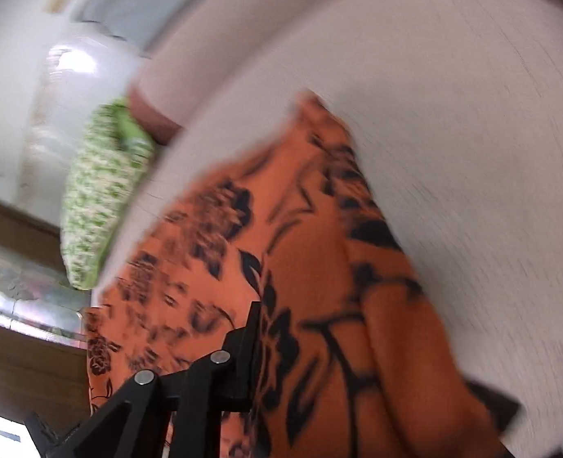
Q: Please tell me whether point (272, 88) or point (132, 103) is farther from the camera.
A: Point (132, 103)
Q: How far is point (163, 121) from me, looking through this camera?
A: Roughly 56.4 centimeters
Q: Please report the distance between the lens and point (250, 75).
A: Roughly 38.1 centimeters
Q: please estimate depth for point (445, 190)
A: Roughly 11.7 centimeters
